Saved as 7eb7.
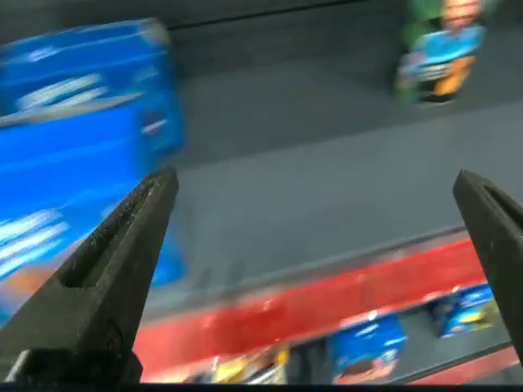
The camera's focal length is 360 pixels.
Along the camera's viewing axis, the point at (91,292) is 0.077 meters out.
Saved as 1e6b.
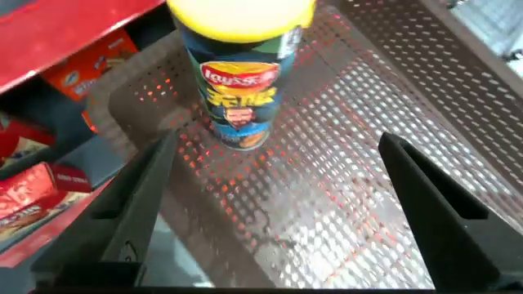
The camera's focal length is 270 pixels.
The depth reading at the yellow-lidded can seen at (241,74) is 0.141 meters.
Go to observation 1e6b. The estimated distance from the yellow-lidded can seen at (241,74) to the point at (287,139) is 0.191 meters.
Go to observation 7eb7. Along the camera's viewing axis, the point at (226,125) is 0.362 meters out.
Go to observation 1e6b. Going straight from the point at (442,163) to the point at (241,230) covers 0.262 meters.
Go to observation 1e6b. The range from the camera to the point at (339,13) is 0.374 meters.
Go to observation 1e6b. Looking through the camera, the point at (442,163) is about 0.333 meters away.
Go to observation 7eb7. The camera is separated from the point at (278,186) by 0.306 meters.
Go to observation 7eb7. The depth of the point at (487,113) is 0.347 meters.
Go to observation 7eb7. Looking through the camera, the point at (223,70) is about 0.427 meters away.
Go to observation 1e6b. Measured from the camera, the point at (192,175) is 0.298 meters away.
